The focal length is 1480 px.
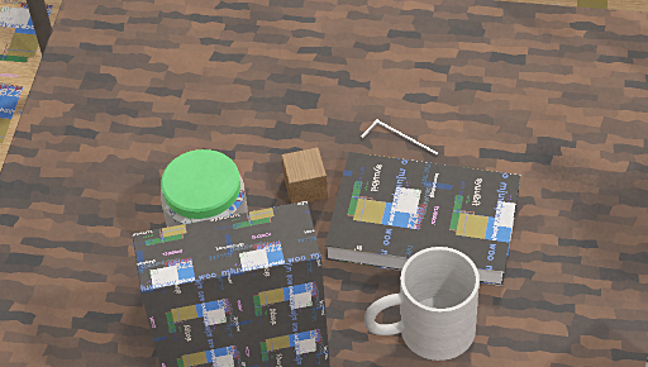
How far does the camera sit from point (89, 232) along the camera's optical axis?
1.470 m

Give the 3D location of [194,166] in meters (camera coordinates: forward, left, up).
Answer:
(1.385, 0.122, 0.016)

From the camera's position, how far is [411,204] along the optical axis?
1.444 m

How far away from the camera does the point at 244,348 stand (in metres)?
1.254

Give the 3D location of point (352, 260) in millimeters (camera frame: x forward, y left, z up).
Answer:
(1431, -28, -74)

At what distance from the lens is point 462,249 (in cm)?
140.8

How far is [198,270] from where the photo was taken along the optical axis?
3.835ft

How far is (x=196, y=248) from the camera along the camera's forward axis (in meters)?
1.182

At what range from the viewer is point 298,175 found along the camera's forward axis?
145.5 cm

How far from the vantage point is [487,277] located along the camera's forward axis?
4.615 ft

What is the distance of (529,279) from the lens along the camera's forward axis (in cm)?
141.3
